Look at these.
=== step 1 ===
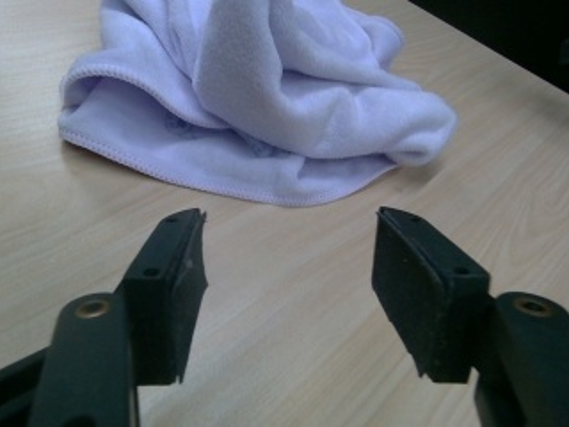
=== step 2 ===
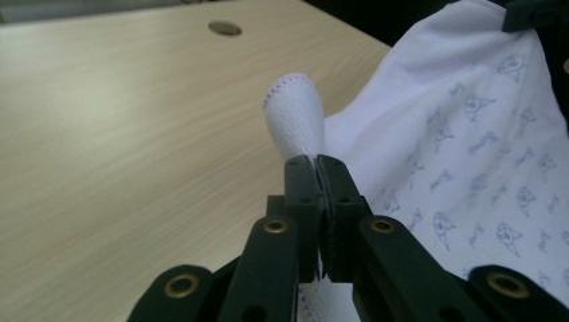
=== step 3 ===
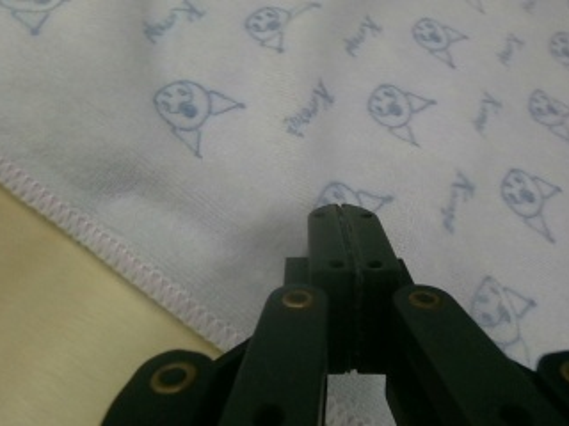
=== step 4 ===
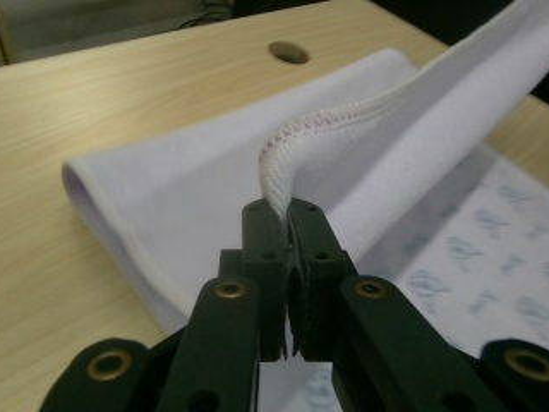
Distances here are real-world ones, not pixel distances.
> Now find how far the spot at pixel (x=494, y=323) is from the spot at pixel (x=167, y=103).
Estimated: 12.0 in.
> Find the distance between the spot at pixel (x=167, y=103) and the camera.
12.7 in, roughly.
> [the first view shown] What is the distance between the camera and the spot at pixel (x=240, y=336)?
The depth is 6.8 in.
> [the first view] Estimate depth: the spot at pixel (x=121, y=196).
The spot at pixel (x=121, y=196) sits about 7.8 in away.
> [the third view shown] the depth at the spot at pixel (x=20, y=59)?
5.3 in or so.
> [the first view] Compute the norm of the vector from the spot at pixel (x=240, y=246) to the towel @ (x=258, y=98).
That's roughly 3.2 in.
